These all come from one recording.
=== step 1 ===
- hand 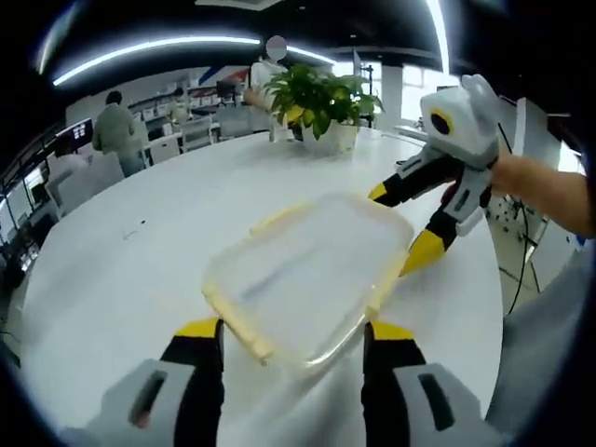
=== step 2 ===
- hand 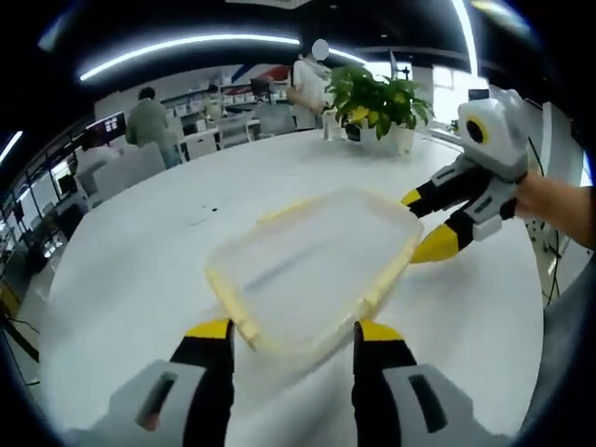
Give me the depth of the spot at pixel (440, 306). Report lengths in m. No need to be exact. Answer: 0.15 metres from the camera.
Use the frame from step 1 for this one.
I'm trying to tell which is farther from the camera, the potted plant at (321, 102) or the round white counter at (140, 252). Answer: The potted plant, by depth.
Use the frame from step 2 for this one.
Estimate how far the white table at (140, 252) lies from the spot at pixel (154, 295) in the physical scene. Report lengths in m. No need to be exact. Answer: They're about 0.13 metres apart.
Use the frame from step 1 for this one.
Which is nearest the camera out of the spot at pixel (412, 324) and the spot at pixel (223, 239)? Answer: The spot at pixel (412, 324) is closer.
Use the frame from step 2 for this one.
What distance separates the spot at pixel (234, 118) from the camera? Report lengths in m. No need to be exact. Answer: Depth: 2.52 metres.
